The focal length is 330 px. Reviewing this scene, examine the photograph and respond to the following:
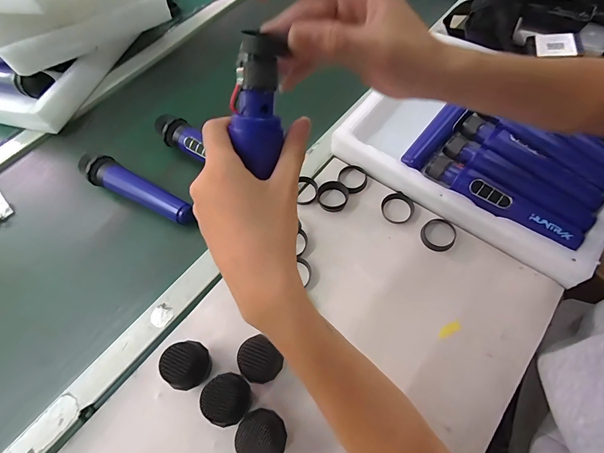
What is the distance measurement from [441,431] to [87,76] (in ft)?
2.548

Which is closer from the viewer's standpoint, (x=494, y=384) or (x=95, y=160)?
(x=494, y=384)

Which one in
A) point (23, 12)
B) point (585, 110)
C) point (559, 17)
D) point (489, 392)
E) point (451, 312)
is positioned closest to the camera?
point (585, 110)

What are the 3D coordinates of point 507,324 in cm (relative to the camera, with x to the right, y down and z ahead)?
(24.1, 11.4, 38.1)

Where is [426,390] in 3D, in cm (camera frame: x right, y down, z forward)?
(13.9, 18.2, 36.4)

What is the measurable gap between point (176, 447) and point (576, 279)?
19.02 inches

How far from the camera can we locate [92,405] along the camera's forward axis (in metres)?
0.376

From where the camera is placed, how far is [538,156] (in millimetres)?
420

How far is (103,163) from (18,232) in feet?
0.618

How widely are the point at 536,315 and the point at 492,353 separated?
0.238ft

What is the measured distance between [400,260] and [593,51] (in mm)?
500

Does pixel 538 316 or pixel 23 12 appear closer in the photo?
pixel 538 316

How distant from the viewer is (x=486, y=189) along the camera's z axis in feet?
1.316

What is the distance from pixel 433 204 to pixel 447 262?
0.257 ft

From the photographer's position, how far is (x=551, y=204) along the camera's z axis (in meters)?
0.392

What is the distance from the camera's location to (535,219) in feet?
1.248

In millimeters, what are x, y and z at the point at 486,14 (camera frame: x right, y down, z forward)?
(315, -362, 557)

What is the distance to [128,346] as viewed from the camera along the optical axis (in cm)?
40.6

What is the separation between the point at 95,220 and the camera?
23.34 inches

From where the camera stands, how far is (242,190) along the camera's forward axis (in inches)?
8.31

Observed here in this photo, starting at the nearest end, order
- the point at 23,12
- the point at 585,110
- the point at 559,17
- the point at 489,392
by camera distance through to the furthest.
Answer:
the point at 585,110 → the point at 489,392 → the point at 23,12 → the point at 559,17

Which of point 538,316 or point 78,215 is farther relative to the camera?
point 78,215

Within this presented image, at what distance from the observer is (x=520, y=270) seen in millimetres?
404
